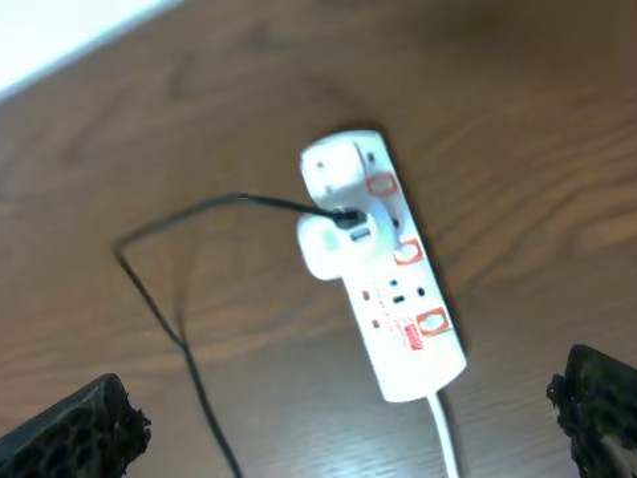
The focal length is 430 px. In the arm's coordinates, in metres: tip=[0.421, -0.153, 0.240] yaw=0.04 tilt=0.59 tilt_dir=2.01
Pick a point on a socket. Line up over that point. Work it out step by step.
Socket: pixel (389, 299)
Going straight down, the gripper lands at: (410, 318)
Error right in the image ~ -0.015 m
Error up in the image ~ 0.014 m
Image right, in the arm's axes = (cos(yaw), sin(yaw)) = (cos(0.04), sin(0.04)) = (0.999, 0.040)
Image up, in the arm's axes = (-sin(yaw), cos(yaw)) = (-0.040, 0.999)
Move = error right * image right + error up * image up = -0.015 * (0.999, 0.040) + 0.014 * (-0.040, 0.999) = (-0.016, 0.013) m
New position = tip + move = (0.421, -0.153) + (-0.016, 0.013) = (0.405, -0.140) m
Length of the move = sqrt((-0.016)**2 + 0.013**2) = 0.021 m
Lined up to begin with (within 0.02 m)? 0.021 >= 0.02, so no
